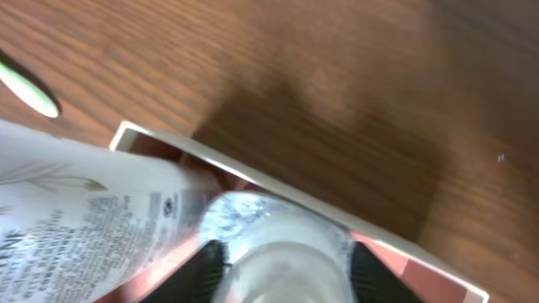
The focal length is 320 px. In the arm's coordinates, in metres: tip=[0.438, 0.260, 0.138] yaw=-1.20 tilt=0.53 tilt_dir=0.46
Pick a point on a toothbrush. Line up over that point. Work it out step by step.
Toothbrush: pixel (26, 90)
Spot straight below the gripper: (283, 267)
Error right in the image ≈ -0.211 m
Error up in the image ≈ 0.096 m
Image right, in the arm's axes = (cos(yaw), sin(yaw)) = (cos(-1.20), sin(-1.20)) = (0.362, -0.932)
Image up, in the arm's axes = (-sin(yaw), cos(yaw)) = (0.932, 0.362)
Move = error right × image right + error up × image up = -0.211 × (0.362, -0.932) + 0.096 × (0.932, 0.362) = (0.013, 0.231) m
Target = tip + move = (0.438, 0.260) + (0.013, 0.231) = (0.451, 0.491) m
Distance to move = √(0.013² + 0.231²) = 0.231 m
Lined up to begin with (within 0.02 m)? 0.231 ≥ 0.02, so no
